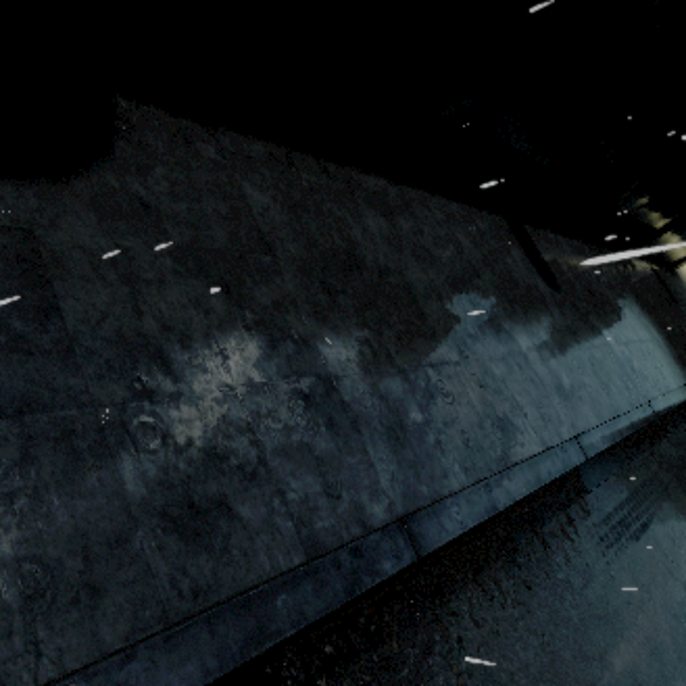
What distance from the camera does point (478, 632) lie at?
19.9ft

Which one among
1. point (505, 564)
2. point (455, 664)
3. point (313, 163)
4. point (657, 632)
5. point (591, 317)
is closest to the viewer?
point (455, 664)

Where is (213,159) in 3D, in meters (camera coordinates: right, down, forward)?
(-1.23, -1.72, 6.13)

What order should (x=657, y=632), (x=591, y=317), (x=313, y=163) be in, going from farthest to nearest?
(x=591, y=317) → (x=657, y=632) → (x=313, y=163)

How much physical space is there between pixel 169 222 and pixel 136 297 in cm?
97

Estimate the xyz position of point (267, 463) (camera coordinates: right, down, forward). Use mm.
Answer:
(-538, 832, 4588)

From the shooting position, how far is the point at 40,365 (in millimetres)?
3480

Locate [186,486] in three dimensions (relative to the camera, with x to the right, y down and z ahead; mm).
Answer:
(-948, 863, 3901)

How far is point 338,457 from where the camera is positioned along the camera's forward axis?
5283 millimetres

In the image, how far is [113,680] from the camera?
116 inches

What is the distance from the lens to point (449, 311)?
870 centimetres

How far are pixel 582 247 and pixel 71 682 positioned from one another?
1691cm

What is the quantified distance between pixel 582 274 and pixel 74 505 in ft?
47.7

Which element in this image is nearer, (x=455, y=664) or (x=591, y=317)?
(x=455, y=664)

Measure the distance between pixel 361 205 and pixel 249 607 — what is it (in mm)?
5579

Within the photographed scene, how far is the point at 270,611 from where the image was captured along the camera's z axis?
391 cm

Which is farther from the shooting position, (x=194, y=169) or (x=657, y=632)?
(x=657, y=632)

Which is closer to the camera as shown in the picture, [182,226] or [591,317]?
[182,226]

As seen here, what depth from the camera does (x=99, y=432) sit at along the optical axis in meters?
3.58

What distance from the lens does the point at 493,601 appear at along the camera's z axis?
6.52 metres

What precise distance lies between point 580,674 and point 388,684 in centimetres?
310

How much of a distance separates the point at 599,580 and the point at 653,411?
6.21 meters

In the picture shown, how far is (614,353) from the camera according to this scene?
1422cm
